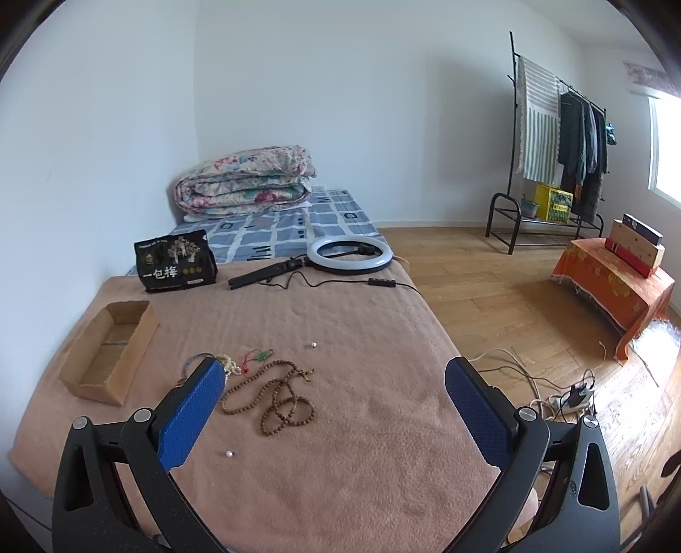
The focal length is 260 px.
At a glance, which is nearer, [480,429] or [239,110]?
[480,429]

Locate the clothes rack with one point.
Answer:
(549, 141)

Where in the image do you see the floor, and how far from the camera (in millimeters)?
(511, 298), 1090 millimeters

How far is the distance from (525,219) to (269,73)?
77.39 inches

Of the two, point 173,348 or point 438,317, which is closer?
point 173,348

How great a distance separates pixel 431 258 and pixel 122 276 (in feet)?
4.965

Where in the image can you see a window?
[666,149]

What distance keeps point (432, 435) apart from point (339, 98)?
1.771 meters

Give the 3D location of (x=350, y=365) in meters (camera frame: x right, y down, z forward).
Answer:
(0.025, 0.139, 0.424)

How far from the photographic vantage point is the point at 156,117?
87.0 centimetres

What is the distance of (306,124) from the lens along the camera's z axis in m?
1.455

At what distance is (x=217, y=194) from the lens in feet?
3.840

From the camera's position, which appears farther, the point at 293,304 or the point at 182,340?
the point at 293,304

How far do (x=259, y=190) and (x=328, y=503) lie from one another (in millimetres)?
1281

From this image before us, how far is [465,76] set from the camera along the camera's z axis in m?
1.304

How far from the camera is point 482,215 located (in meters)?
1.904

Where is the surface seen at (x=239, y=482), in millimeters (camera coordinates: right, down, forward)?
(-122, 254, 246)

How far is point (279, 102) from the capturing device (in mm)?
1354

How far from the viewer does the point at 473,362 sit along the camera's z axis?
789 millimetres

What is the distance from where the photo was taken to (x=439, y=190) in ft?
5.835
